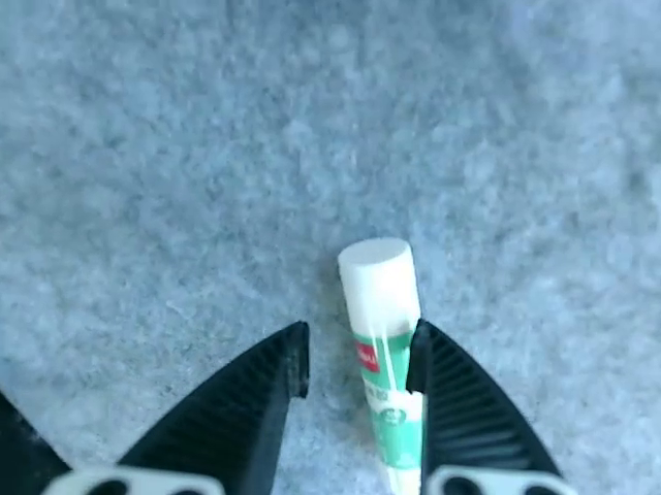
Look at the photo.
Prompt: How far is the point at x=342, y=425 beyond the glue stick at x=381, y=294 as seen from the camera? Use cm.
Response: 3.5 centimetres

Prompt: How far is the point at x=642, y=411 beyond the point at x=352, y=309 as seen from the camera? Use cm.
Response: 2.3 centimetres

Prompt: How far is the point at x=209, y=334 beyond the point at x=496, y=72 as seen from the camera? Use cm.
Response: 3.1 centimetres

Prompt: How far is the point at x=104, y=434 beyond the point at x=411, y=38 as seen from the camera? Use cm.
Response: 5.0 centimetres

Prompt: Estimate the true distance between the glue stick at x=381, y=294 and the point at x=104, y=434. Use cm.
Response: 11.5 centimetres

Prompt: For the log: distance between the point at x=209, y=334 and the point at x=496, y=72? Use cm.
Response: 11.3 centimetres

